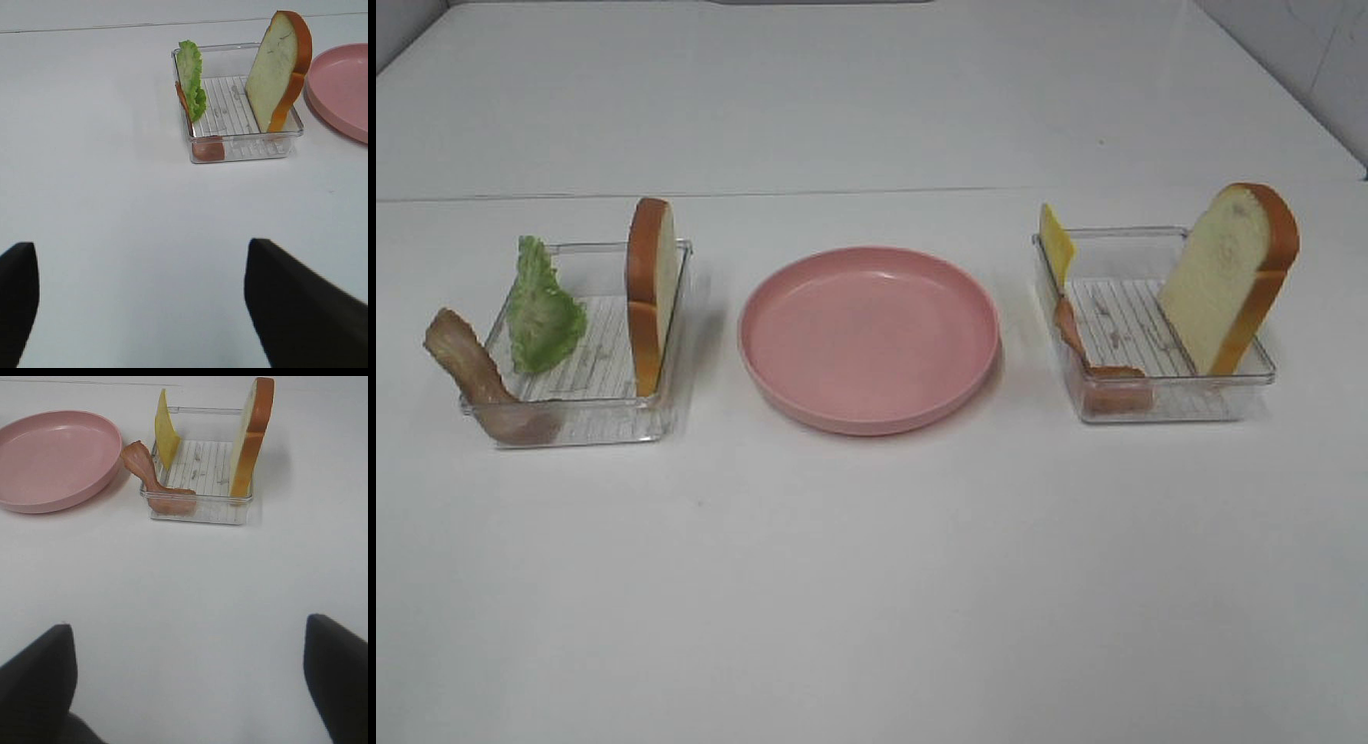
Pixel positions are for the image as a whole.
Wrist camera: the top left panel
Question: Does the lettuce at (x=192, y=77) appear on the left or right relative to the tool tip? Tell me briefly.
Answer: Confirmed: right.

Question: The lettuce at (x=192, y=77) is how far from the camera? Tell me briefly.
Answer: Somewhere near 483 mm.

